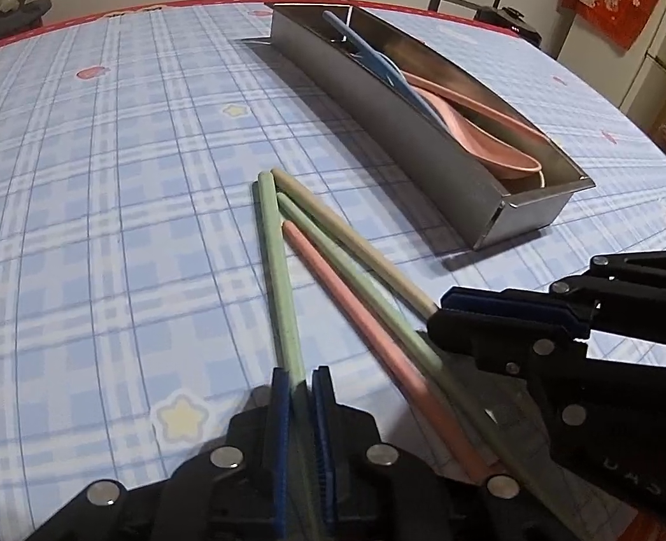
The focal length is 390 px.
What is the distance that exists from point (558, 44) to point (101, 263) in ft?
7.959

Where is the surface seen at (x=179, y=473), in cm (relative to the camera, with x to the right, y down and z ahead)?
(-3.1, 4.2, 6.9)

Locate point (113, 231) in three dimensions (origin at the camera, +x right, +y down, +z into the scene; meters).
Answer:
(-0.097, -0.018, 0.155)

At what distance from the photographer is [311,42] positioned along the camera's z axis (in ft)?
0.842

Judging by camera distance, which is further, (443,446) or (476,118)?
(476,118)

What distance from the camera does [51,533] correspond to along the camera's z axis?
0.044 metres

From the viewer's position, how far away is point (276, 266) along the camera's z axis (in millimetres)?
158

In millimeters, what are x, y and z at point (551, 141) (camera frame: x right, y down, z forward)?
(137, -81, 209)

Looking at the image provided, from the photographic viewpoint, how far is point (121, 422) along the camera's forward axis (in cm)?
10.9

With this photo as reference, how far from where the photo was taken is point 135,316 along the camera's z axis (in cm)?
13.4

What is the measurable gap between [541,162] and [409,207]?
102mm

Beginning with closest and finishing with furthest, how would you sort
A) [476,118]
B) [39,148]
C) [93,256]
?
[93,256] < [39,148] < [476,118]

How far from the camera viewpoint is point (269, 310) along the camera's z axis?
0.484ft

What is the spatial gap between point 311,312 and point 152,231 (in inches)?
3.11

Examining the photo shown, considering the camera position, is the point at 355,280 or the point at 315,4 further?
the point at 315,4

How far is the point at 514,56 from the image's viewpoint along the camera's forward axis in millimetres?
497

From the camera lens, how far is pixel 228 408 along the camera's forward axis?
0.397 feet

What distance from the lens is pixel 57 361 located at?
11.5cm

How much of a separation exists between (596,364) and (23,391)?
19.0cm

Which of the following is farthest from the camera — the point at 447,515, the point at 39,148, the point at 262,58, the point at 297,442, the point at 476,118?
the point at 262,58

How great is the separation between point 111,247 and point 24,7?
37.32 inches

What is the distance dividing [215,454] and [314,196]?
0.435ft

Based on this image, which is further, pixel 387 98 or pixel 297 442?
pixel 387 98
